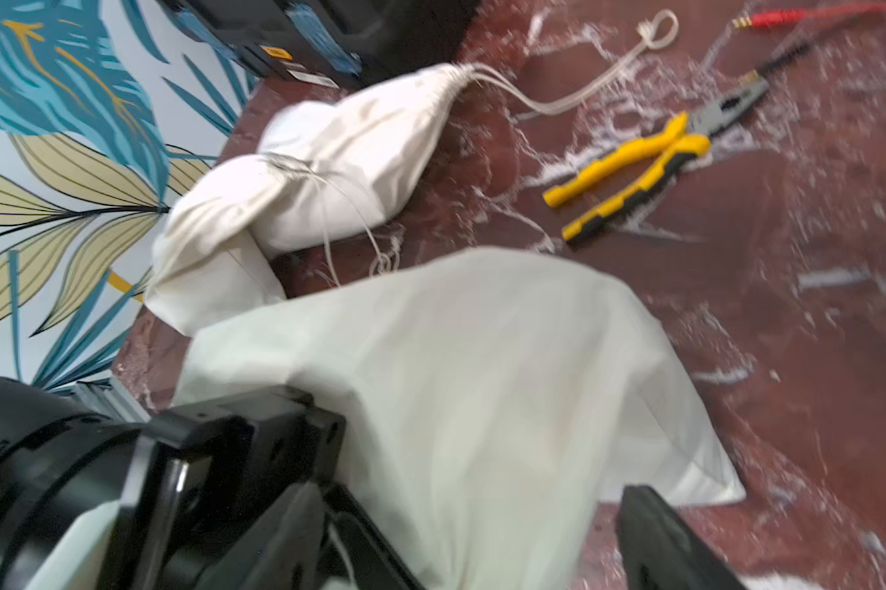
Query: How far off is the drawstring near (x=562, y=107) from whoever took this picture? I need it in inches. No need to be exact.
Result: about 16 inches
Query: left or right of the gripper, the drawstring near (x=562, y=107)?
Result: right
